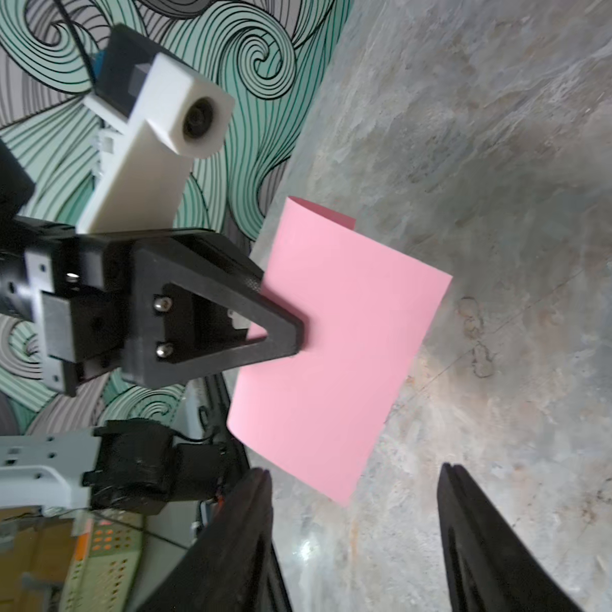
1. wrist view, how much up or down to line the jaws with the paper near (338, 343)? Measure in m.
Looks like 0.003 metres up.
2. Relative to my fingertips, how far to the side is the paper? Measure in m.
Estimate: 0.006 metres to the left.
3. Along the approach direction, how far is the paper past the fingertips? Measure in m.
It's 0.068 metres.
